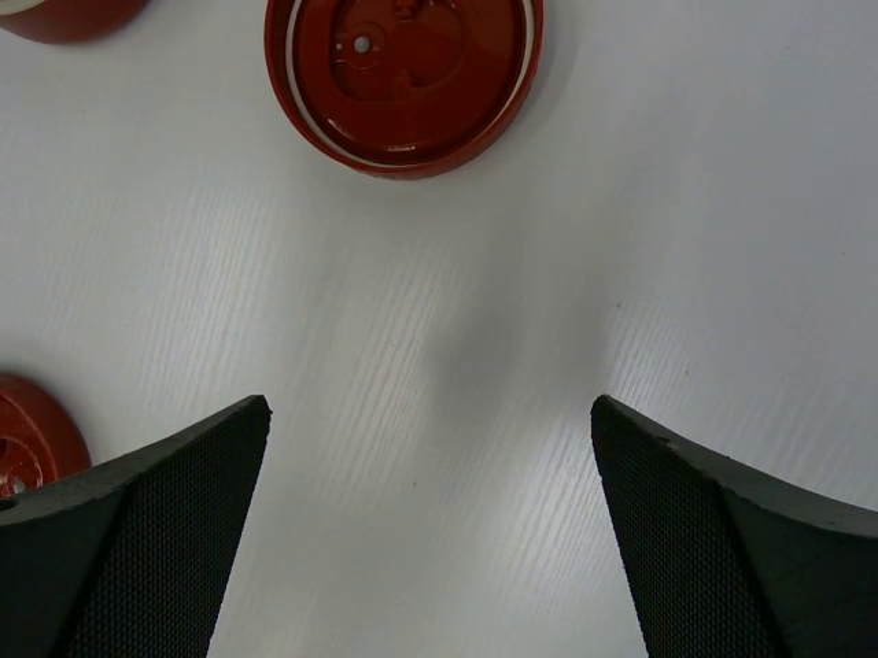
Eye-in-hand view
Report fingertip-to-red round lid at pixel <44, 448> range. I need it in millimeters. Around 228 mm to the red round lid at pixel <44, 448>.
